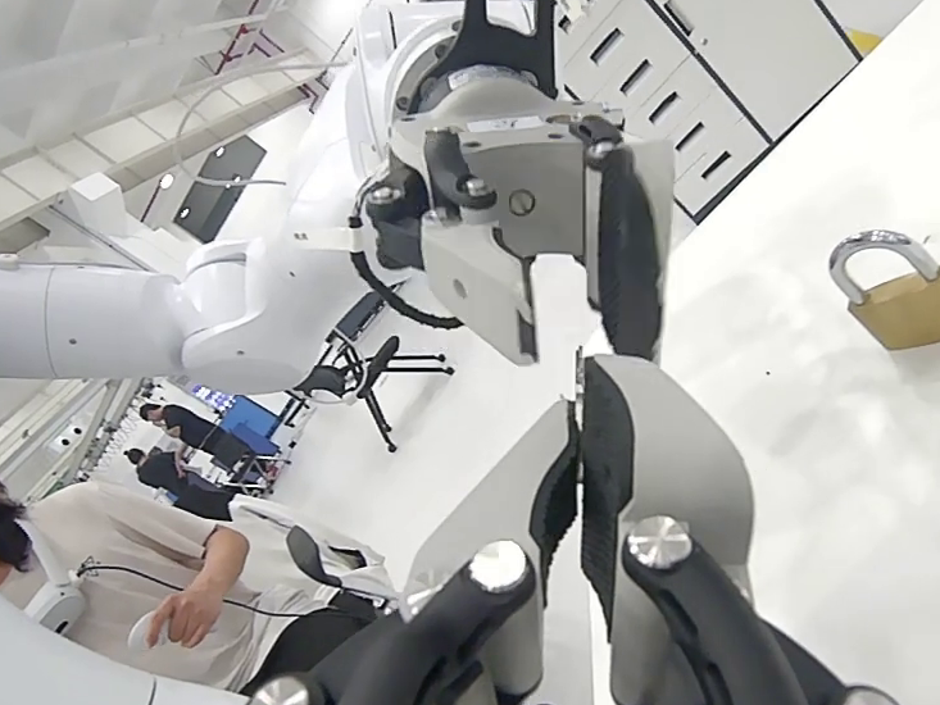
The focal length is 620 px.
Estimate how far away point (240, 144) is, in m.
5.47
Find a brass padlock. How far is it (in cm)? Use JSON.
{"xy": [930, 304], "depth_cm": 24.2}
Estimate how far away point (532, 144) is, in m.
0.18
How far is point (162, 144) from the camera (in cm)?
508.4
